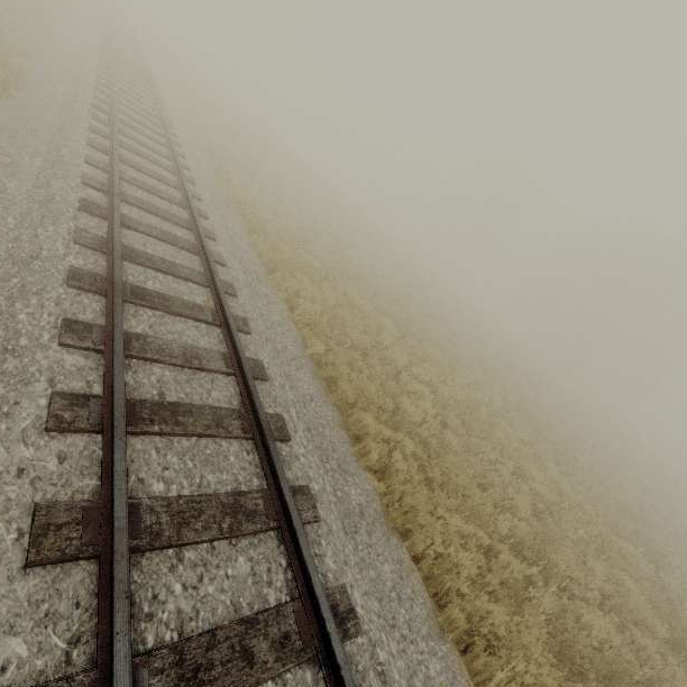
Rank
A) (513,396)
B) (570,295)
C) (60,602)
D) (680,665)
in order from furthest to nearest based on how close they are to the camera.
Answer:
(570,295)
(513,396)
(680,665)
(60,602)

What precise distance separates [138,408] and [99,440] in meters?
0.49

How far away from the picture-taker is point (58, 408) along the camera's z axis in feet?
10.4

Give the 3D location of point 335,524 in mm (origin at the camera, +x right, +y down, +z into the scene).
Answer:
(-94, 2094, 4118)

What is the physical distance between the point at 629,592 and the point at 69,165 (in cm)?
1464

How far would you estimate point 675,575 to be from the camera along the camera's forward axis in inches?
419

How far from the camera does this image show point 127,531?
2.61m

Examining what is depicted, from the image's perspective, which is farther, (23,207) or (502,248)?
(502,248)

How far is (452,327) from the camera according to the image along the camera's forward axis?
20.2 m

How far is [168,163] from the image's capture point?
33.8 feet

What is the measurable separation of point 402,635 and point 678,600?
36.8ft

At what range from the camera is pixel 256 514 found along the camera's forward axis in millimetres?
3537

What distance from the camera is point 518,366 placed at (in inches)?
946

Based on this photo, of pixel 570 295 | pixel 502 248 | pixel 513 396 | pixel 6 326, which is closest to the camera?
pixel 6 326

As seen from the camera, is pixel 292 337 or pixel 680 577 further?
pixel 680 577

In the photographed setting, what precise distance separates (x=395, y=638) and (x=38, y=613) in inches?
123

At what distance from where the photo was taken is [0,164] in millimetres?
5730

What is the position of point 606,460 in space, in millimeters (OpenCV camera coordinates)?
(13798, 6141, 18495)

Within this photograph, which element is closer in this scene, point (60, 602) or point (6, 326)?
point (60, 602)

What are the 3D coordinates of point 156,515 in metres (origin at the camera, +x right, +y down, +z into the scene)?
(-1.55, 1.43, 2.98)

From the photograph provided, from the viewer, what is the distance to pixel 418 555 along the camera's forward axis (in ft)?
17.0
